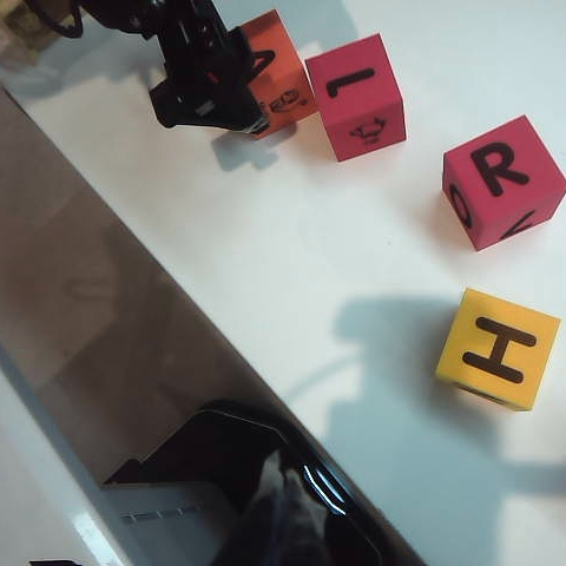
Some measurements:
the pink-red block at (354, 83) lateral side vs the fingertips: right
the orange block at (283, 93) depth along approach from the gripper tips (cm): 30.3
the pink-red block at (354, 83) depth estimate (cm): 33.0
